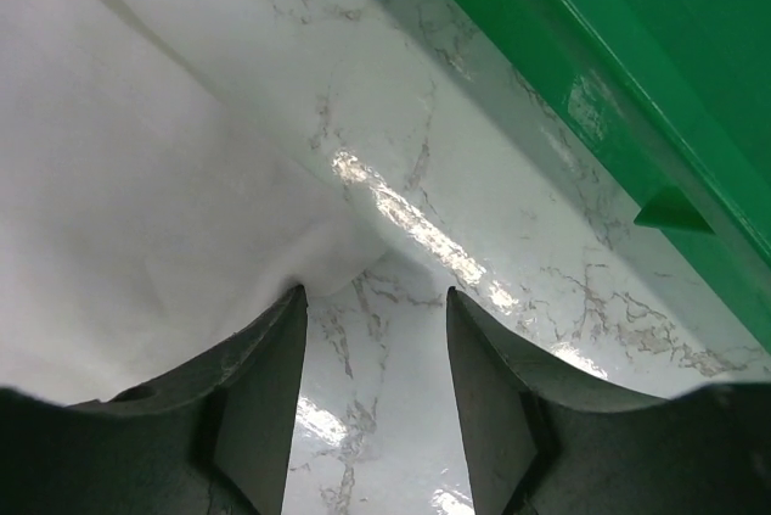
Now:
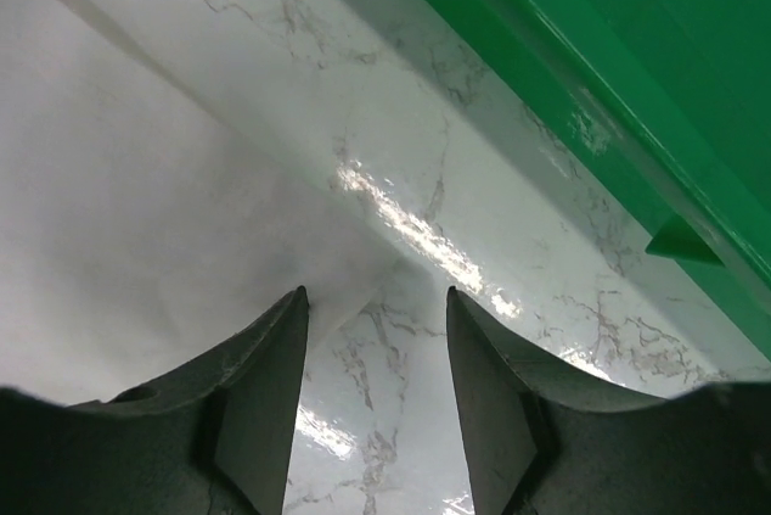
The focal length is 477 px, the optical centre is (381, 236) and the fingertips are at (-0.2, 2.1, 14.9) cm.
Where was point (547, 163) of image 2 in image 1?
[536, 130]
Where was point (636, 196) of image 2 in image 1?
[628, 167]
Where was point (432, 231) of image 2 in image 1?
[416, 200]
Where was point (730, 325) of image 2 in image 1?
[718, 304]
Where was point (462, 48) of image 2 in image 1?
[451, 7]
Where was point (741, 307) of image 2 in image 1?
[729, 282]
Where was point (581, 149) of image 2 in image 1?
[572, 116]
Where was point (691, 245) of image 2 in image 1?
[679, 213]
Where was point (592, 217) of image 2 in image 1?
[581, 187]
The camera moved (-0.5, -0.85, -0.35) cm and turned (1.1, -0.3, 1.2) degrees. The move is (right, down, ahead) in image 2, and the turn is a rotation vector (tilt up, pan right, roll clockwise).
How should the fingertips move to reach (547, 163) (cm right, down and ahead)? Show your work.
In image 1: (536, 130)
Lens distortion: small
Without the rotation = (536, 130) rotated by (-1.1, 0.3, -1.2) degrees = (536, 136)
Parallax in y = 136 − 163 = -27 px
Pixels from centre = 136 − 236 = -100 px
Depth = (focal length × move down − pixels from centre × move ahead) ÷ parallax = (477 × (-0.85) − (-100) × (-0.35)) ÷ (-27) = (-405.45 − 35) ÷ (-27) = -440.45 ÷ (-27) = 16.3 cm
Right of the camera = (x − centre x) × depth ÷ focal length = (547 − 381) × 16.3 ÷ 477 = 5.7 cm
Down from the camera = (y − centre y) × depth ÷ focal length = (163 − 236) × 16.3 ÷ 477 = -2.5 cm
From the fingertips = (right, down, depth) − fingertips = (5.7, -2.5, 16.3) − (-0.2, 2.1, 14.9) = (5.9, -4.6, 1.4) cm
Is that point where the fingertips would close? no
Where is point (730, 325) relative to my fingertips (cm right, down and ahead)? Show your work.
In image 1: (718, 304)
Lens distortion: small
Without the rotation = (718, 304) rotated by (-1.1, 0.3, -1.2) degrees = (724, 306)
Parallax in y = 306 − 325 = -19 px
Pixels from centre = 306 − 236 = 70 px
Depth = (focal length × move down − pixels from centre × move ahead) ÷ parallax = (477 × (-0.85) − 70 × (-0.35)) ÷ (-19) = (-405.45 − (-24.5)) ÷ (-19) = -380.95 ÷ (-19) = 20.1 cm
Right of the camera ≈ 14.9 cm
Down from the camera ≈ 3.8 cm
From the fingertips = (right, down, depth) − fingertips = (14.9, 3.8, 20.1) − (-0.2, 2.1, 14.9) = (15.1, 1.7, 5.2) cm
Is that point where the fingertips would close? no
